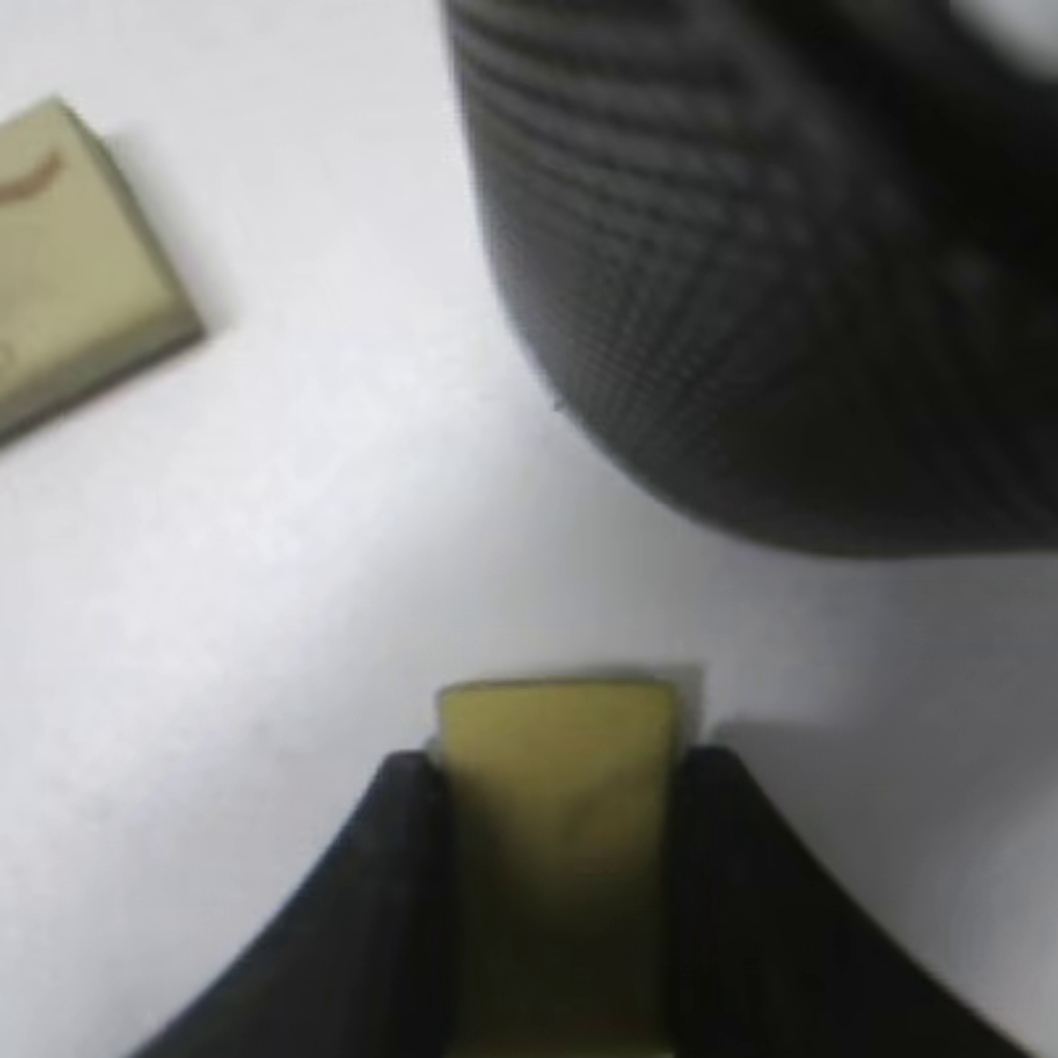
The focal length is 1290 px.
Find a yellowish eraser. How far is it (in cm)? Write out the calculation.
Pixel: (555, 842)
Edge pixels: (559, 684), (559, 1056)
Size in pixels = 1056 - 684 = 372 px
Physical size ≈ 3.2 cm
Depth = focal length * physical size / size in pixels = 1290 * 3.2 / 372 = 11.1 cm
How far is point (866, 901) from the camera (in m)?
0.124
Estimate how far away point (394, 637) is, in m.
0.121
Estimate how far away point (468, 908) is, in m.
0.112
